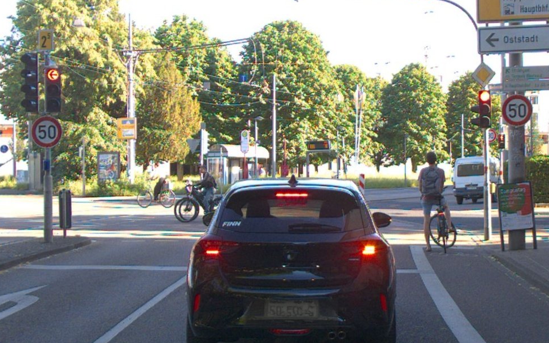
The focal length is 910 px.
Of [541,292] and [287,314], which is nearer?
[287,314]

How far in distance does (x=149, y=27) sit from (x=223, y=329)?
56658mm

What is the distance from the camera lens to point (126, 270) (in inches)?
548

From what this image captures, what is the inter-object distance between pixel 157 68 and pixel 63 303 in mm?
54737

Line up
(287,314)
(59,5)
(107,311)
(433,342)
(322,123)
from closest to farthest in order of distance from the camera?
(287,314)
(433,342)
(107,311)
(59,5)
(322,123)

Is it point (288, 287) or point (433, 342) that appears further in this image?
point (433, 342)

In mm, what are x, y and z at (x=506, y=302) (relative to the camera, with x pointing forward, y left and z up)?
(10591, -2735, -1467)

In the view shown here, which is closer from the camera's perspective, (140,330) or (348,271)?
(348,271)

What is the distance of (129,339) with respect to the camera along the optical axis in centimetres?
829

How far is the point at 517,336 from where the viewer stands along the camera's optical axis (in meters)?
8.42

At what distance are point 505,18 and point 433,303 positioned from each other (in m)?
8.44

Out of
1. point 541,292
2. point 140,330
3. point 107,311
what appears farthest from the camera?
point 541,292

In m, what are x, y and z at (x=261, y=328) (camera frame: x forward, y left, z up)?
(6.88, 0.10, -1.12)

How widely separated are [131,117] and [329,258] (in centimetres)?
4965

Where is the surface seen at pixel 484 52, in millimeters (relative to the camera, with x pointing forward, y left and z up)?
(17391, -4049, 2188)

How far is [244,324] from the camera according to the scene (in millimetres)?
6898

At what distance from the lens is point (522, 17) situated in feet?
56.6

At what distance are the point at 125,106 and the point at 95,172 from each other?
4.81 metres

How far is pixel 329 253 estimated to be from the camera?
6.92 meters

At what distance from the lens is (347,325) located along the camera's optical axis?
22.6 feet

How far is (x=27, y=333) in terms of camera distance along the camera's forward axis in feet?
28.7

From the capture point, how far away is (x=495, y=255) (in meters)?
16.5

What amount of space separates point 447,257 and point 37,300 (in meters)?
8.02
